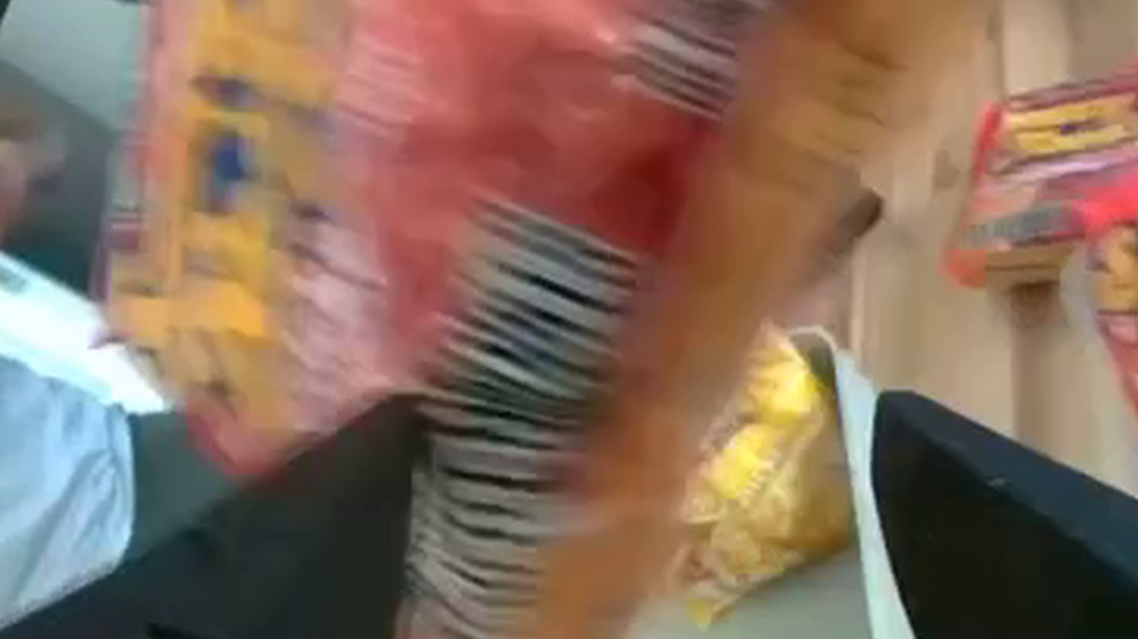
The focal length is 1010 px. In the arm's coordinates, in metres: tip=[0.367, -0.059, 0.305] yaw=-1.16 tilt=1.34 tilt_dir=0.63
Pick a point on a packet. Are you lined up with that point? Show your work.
Packet: pixel (569, 169)
Spot straight below the gripper: (653, 433)
Gap right in the picture: about 0.011 m, after correcting for the viewing angle (in raw pixels, the point is left of the landing spot)
Gap up in the picture: about 0.012 m
Picture right, in the arm's axes = (cos(yaw), sin(yaw)) = (cos(-1.16), sin(-1.16)) = (0.399, -0.917)
Picture up, in the arm's axes = (-sin(yaw), cos(yaw)) = (0.917, 0.399)
Move = gap right * picture right + gap up * picture up = 0.011 * (0.399, -0.917) + 0.012 * (0.917, 0.399) = (0.015, -0.005) m
New position = tip + move = (0.367, -0.059) + (0.015, -0.005) = (0.382, -0.064) m
Length of the move = sqrt(0.015^2 + (-0.005)^2) = 0.016 m
Lined up (within 0.02 m)? 0.016 < 0.02, so yes
